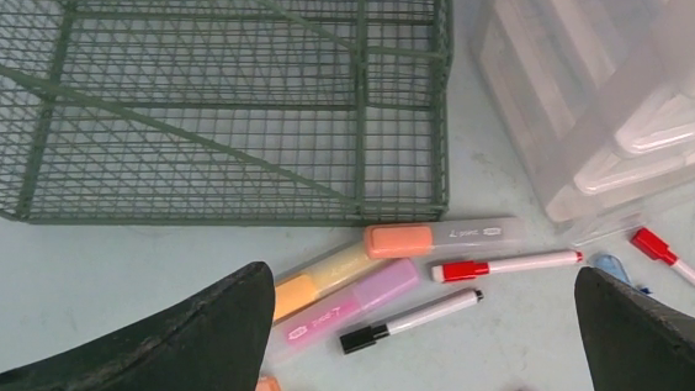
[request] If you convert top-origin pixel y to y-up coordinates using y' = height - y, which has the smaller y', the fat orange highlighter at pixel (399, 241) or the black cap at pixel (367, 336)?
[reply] the black cap
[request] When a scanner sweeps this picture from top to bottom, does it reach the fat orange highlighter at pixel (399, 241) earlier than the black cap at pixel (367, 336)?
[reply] yes
